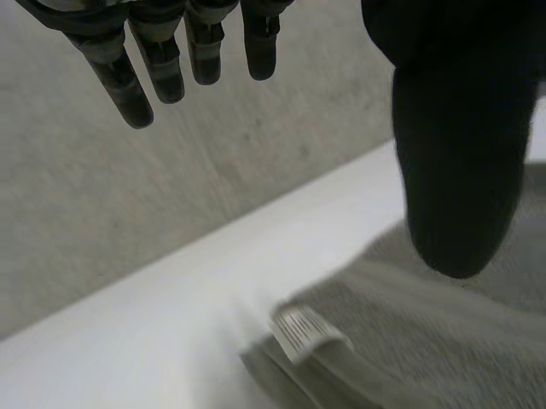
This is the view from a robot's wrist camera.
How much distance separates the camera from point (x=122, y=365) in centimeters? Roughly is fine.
40 cm

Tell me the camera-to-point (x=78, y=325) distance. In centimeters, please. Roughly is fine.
53 cm

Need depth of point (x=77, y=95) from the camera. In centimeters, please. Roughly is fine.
58 cm

